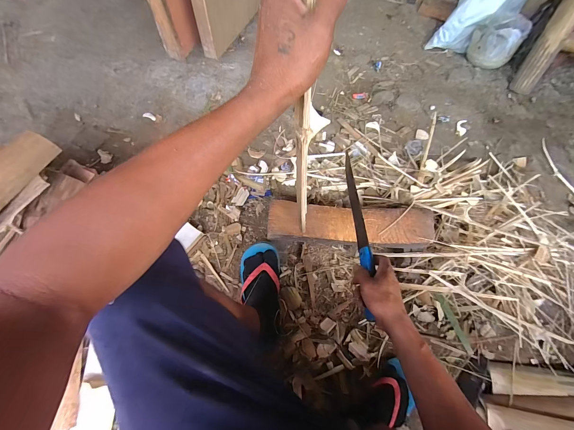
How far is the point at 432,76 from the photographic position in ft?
3.741

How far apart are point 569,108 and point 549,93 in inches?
3.96

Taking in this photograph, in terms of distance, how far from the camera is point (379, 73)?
3.780 ft

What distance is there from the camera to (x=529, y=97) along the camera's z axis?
1.115m

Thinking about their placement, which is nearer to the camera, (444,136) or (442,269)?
(442,269)

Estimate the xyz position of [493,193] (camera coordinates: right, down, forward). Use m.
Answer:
(0.635, -0.065, 0.818)

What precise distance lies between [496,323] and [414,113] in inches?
30.44

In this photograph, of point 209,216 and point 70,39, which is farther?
point 70,39

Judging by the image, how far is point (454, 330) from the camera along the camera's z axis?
0.720 metres

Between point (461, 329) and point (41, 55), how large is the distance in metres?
1.778

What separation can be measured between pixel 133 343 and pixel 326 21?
341 mm

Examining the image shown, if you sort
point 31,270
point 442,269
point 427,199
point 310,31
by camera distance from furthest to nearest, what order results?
point 427,199
point 442,269
point 310,31
point 31,270

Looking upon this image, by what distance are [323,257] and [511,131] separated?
90.3 cm

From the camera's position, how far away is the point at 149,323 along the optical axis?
27.1 centimetres

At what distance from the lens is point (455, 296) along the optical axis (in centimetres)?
74.2

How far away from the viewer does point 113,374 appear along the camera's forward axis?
10.99 inches

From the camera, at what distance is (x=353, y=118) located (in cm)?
103.7

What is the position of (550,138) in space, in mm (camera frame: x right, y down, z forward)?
(1015, -296, 1025)

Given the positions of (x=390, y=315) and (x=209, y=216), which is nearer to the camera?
(x=390, y=315)

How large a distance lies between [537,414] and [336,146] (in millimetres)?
890

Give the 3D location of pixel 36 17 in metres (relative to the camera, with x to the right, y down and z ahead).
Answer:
(-1.167, -0.920, 1.239)

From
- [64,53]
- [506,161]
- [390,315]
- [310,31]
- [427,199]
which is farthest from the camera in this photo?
[64,53]

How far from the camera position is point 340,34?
1230mm
